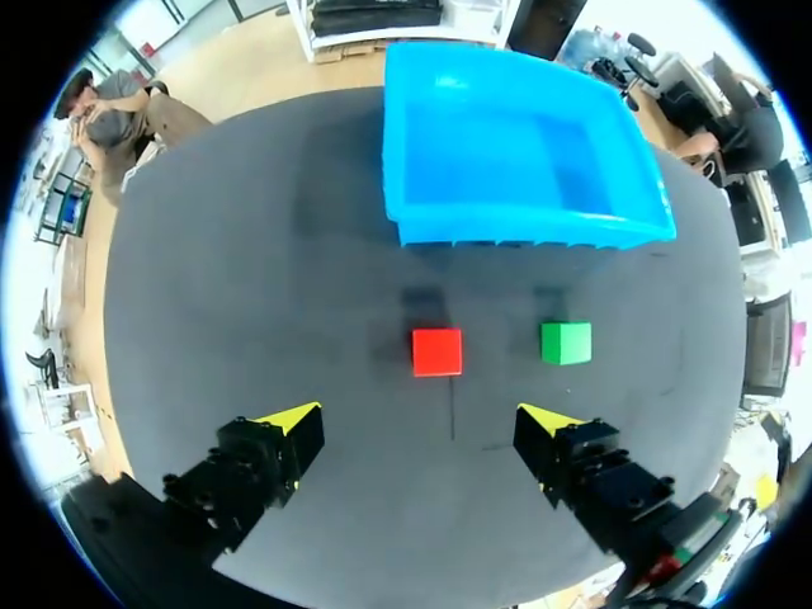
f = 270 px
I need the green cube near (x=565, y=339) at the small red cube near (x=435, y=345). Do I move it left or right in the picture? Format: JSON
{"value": "left"}
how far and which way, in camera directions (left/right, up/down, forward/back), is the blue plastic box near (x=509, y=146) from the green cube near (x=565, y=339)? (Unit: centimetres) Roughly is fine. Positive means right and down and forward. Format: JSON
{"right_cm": -2, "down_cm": -17, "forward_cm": 3}
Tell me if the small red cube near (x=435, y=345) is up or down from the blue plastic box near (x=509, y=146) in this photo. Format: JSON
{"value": "down"}
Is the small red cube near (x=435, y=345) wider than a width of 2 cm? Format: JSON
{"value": true}
